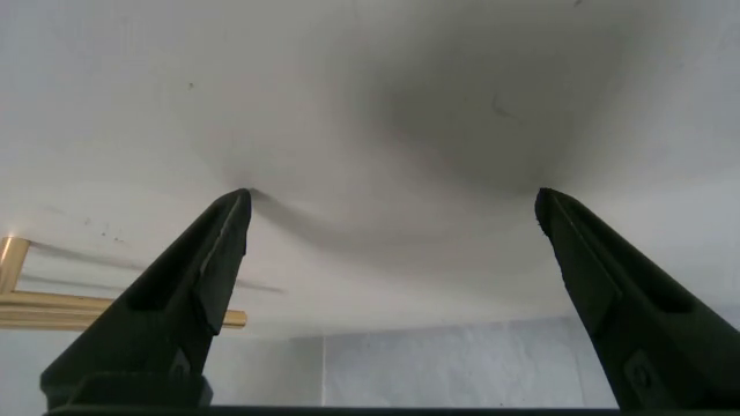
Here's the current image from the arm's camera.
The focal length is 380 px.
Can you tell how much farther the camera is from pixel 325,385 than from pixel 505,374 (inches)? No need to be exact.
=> 8 in
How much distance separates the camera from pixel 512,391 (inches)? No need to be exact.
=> 26 in
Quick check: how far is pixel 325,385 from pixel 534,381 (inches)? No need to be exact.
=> 19 in
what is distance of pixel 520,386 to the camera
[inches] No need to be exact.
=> 26 in
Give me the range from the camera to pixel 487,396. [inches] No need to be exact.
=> 27 in
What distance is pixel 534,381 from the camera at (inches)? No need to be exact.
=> 25 in
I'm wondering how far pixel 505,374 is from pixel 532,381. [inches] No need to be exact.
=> 2 in
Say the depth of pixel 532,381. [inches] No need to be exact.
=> 25 in
